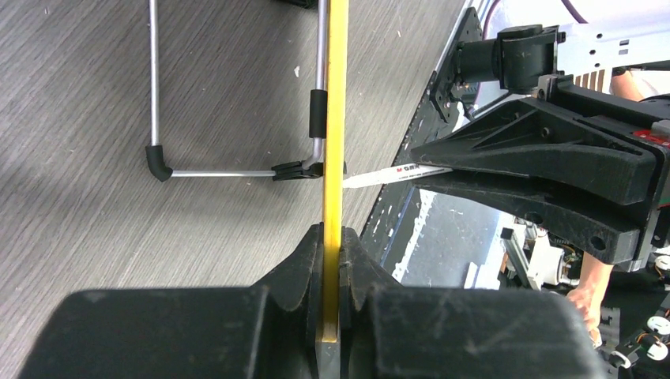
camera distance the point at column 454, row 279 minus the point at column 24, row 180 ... 47 centimeters
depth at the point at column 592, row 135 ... 16 centimeters
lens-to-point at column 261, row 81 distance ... 30 centimeters
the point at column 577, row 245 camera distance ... 18 centimeters
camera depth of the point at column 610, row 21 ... 40 centimeters
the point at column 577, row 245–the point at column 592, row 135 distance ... 6 centimeters
